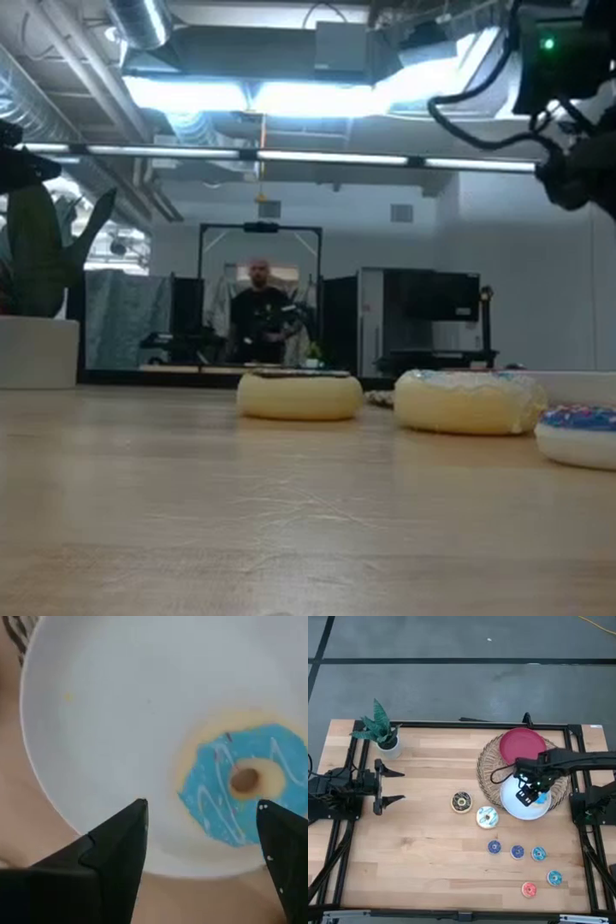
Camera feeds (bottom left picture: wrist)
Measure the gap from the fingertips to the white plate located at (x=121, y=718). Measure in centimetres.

Something like 9.3 centimetres.

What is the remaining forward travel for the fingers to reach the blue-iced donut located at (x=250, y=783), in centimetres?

4.9 centimetres.

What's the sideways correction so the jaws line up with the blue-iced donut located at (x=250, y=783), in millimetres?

29 millimetres right or so.

